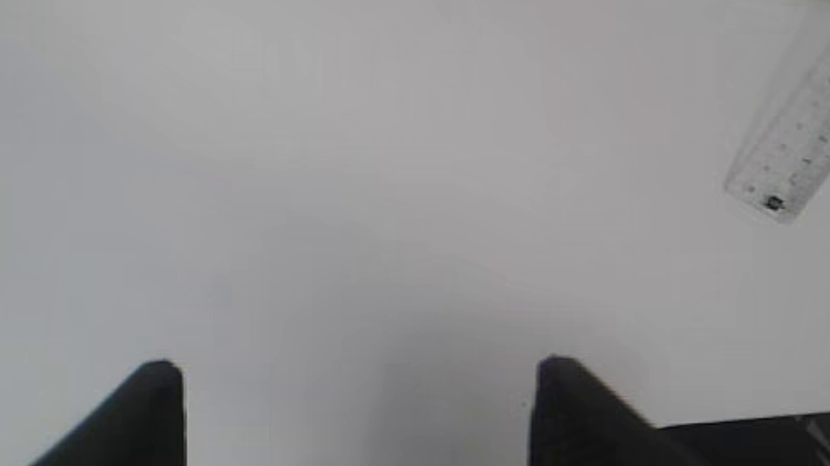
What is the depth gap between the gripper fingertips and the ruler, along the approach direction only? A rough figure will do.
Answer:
About 22cm.
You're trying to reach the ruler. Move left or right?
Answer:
Right.
